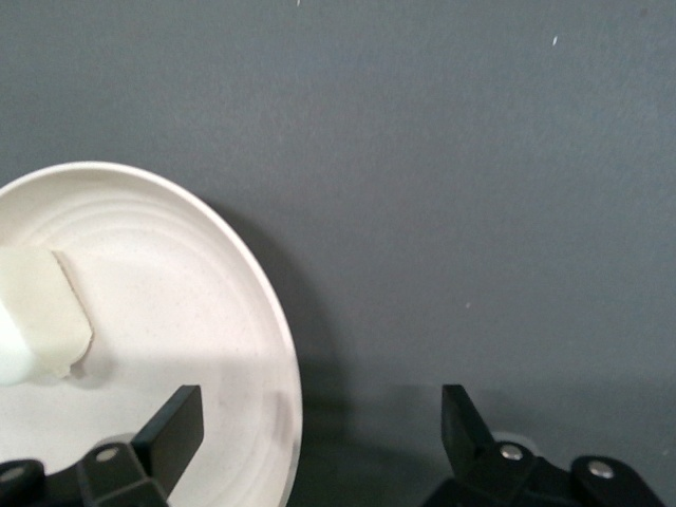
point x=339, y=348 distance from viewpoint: 7.0 inches
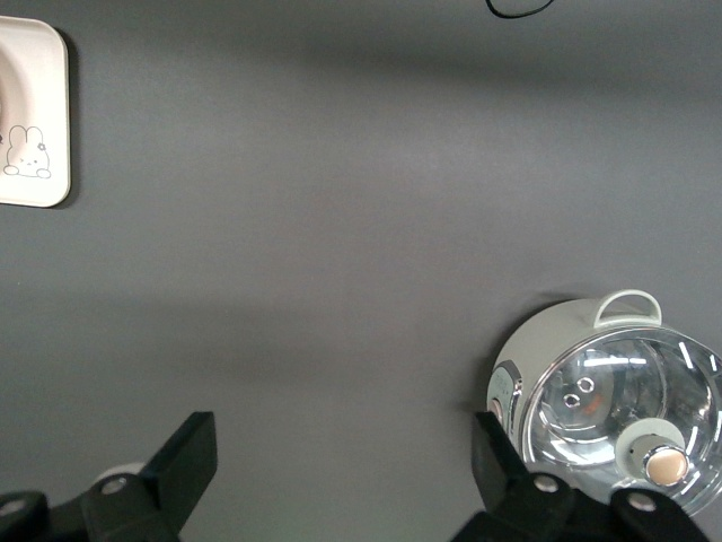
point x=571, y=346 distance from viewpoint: 18.2 inches
